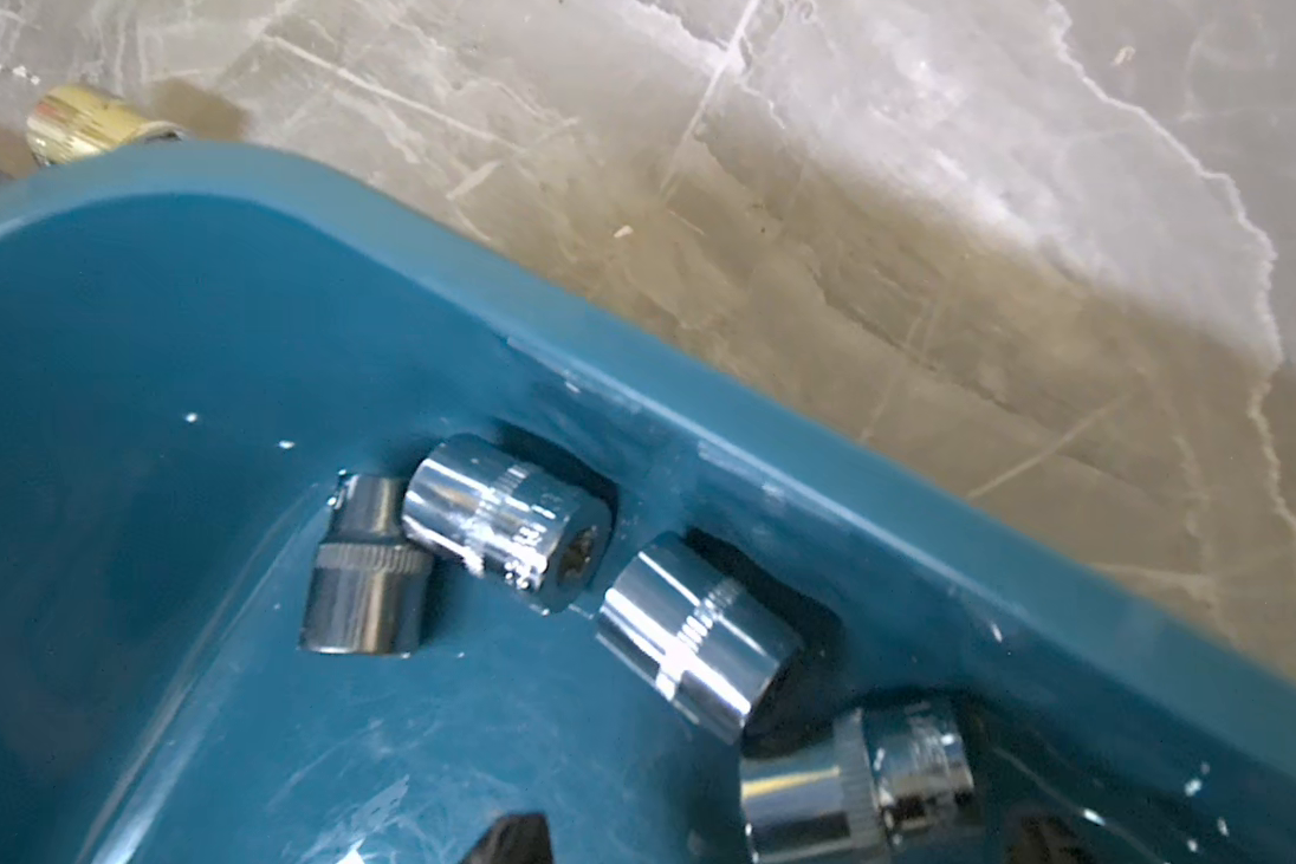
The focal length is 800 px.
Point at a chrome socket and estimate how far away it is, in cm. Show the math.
Position in the image: (867, 797)
Edge pixels: (743, 810), (969, 769)
Size in the image = sqrt((969 - 743)^2 + (810 - 769)^2) = 230 px
Physical size ≈ 3.0 cm
Depth = focal length * physical size / size in the image = 800 * 3.0 / 230 = 10.4 cm
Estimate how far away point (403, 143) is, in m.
0.160
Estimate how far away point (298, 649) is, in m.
0.132
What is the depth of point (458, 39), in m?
0.164
